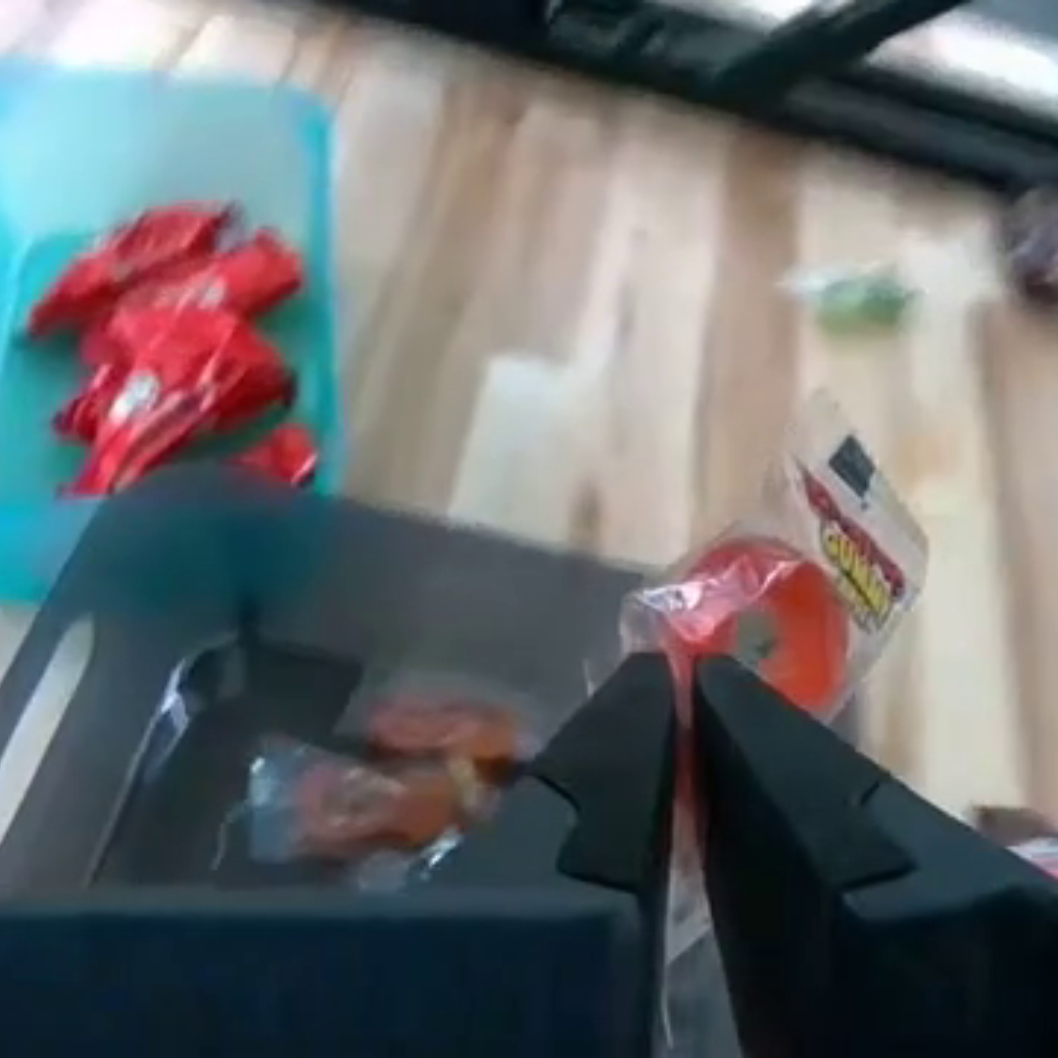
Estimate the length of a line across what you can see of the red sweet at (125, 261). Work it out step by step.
Physical size ≈ 8.1 cm
Opposite edges: (30, 317), (221, 207)
Apparent size = √((221 - 30)² + (317 - 207)²) = 220 px
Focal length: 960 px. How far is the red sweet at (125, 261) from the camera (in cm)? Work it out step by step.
Distance = focal length · physical size / apparent size = 960 · 8.1 / 220 = 35.3 cm
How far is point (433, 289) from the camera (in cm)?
40.4
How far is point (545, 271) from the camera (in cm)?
42.3
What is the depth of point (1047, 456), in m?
0.430
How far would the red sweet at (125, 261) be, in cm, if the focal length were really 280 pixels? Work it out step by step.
Distance = focal length · physical size / apparent size = 280 · 8.1 / 220 = 10.3 cm
